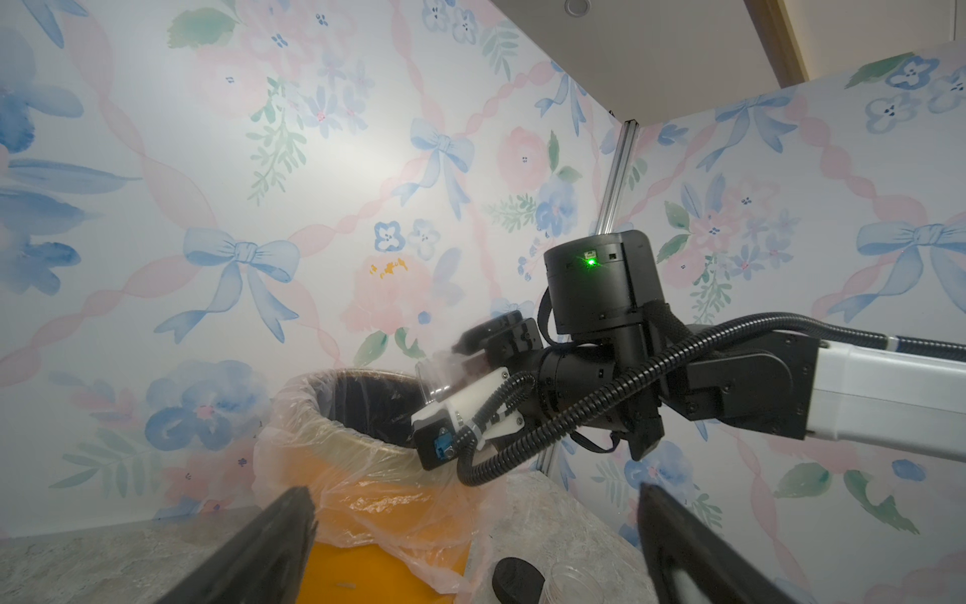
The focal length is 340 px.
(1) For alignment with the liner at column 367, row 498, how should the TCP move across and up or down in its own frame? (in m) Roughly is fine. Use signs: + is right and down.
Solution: [-0.09, 0.16]
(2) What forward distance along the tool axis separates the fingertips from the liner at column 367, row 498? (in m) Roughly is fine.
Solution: 0.11
